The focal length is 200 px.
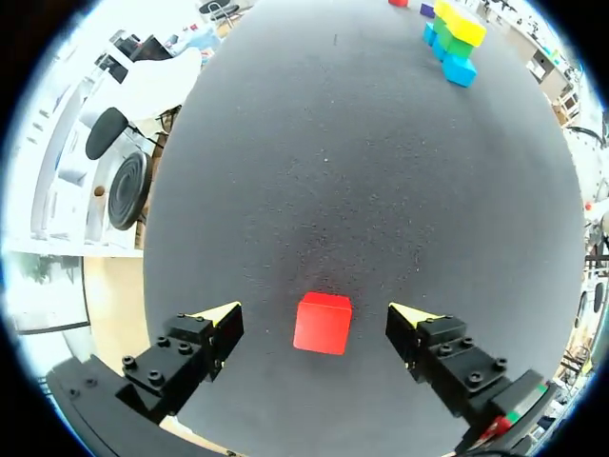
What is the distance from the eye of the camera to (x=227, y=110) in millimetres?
166

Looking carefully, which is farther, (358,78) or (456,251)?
(358,78)

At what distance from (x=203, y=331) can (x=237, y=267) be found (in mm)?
85

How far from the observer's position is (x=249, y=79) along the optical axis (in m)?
0.168

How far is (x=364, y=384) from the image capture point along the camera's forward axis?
125mm

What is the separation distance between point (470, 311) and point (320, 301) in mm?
130

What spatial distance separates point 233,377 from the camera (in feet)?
0.451

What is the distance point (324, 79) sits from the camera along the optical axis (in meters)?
0.156

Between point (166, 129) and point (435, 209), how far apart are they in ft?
4.496

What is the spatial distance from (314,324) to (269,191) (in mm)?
100

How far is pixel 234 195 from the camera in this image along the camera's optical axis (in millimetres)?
153

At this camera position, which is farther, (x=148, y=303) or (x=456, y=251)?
(x=148, y=303)

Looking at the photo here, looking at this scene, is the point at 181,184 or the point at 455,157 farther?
the point at 181,184

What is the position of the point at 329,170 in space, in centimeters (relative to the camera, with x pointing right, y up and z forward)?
(1.2, 4.7, 14.6)

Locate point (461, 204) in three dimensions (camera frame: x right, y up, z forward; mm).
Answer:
(120, 23, 131)

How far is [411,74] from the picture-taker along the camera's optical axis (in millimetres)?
147

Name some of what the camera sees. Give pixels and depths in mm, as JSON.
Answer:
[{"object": "red cube", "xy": [324, 324], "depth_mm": 106}]

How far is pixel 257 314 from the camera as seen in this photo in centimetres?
14.1
